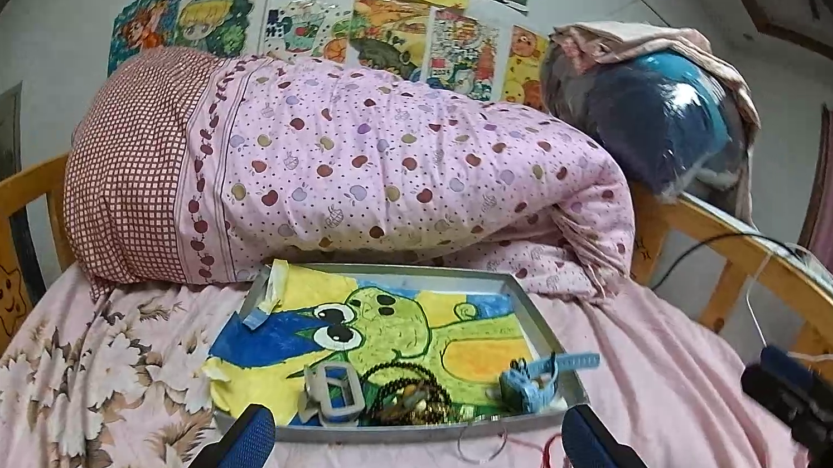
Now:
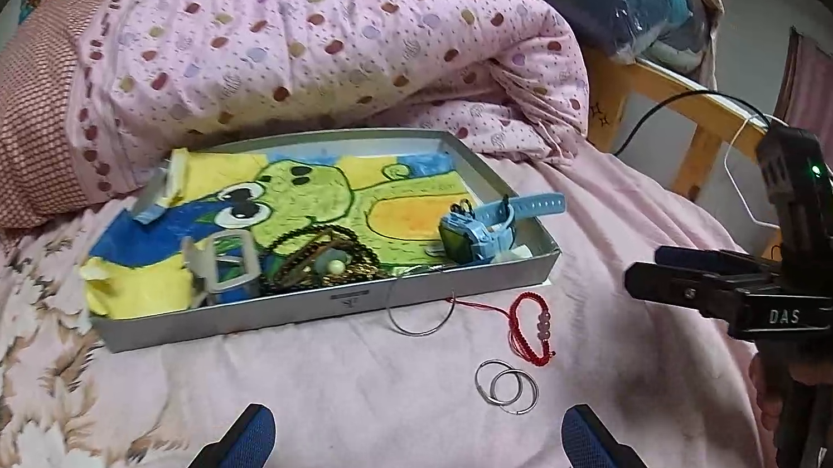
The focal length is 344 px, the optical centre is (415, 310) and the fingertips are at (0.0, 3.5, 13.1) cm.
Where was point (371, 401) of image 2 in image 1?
out of view
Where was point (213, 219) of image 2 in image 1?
[312, 336]
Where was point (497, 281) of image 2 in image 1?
[538, 425]
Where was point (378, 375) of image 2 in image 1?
out of view
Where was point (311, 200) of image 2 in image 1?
[396, 333]
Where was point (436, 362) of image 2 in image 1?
out of view
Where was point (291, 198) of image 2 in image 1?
[378, 328]
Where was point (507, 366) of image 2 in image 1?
out of view
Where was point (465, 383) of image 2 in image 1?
out of view
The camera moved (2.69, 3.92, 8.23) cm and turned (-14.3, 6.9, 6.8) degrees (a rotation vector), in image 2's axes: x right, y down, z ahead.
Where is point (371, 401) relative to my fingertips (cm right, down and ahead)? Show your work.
In image 1: out of view, so can't triangulate
Estimated depth ≈ 17.8 cm
Right of the camera ≈ -2.4 cm
Down from the camera ≈ 4.9 cm
Offset = (right, down, depth) - fingertips = (-2.4, 4.9, 17.8) - (0.0, 3.5, 13.1) = (-2.4, 1.4, 4.7) cm
Between the fingers? no
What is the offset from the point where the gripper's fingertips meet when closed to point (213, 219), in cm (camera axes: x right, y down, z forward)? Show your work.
In image 1: (312, 336)
Lens distortion: too large to triangulate
Estimated depth ≈ 27.1 cm
Right of the camera ≈ -18.7 cm
Down from the camera ≈ -8.4 cm
Offset = (right, down, depth) - fingertips = (-18.7, -8.4, 27.1) - (0.0, 3.5, 13.1) = (-18.7, -11.9, 14.0) cm
Between the fingers? no
